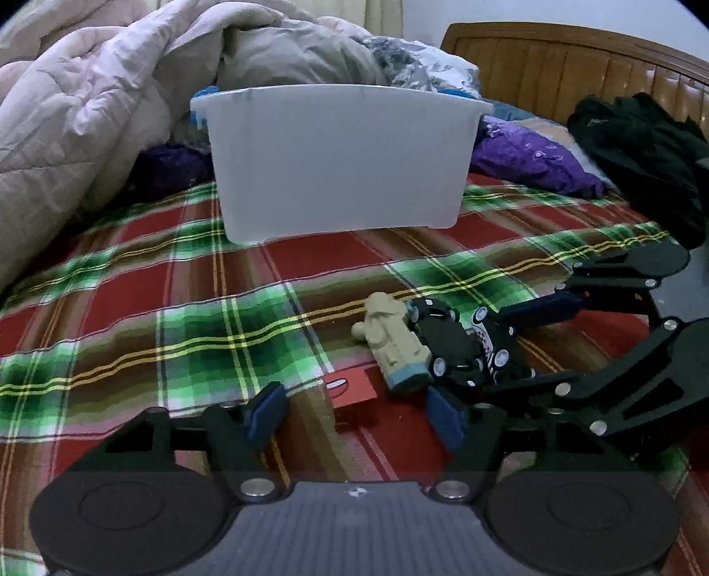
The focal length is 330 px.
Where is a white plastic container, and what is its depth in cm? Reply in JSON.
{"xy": [337, 159], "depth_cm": 25.6}
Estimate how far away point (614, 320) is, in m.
0.20
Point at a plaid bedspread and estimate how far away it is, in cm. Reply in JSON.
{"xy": [133, 310], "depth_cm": 20.8}
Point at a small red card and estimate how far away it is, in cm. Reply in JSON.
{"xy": [352, 388], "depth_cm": 14.4}
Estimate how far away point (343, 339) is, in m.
0.19
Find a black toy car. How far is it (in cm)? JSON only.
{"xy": [455, 345], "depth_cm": 16.6}
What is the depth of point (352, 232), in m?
0.31
